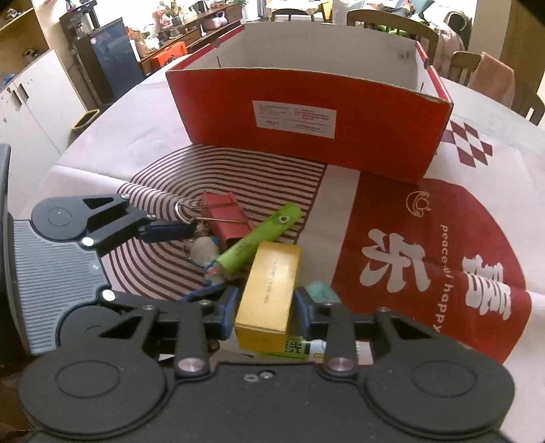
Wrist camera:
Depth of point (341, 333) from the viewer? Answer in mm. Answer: 72 mm
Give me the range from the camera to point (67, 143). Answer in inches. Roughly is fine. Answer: 56 in
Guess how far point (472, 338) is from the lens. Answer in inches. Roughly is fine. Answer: 6 in
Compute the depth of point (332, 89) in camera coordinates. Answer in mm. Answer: 174 mm
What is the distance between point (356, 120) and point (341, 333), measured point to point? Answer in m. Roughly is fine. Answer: 0.18 m
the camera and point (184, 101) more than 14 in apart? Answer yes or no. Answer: no
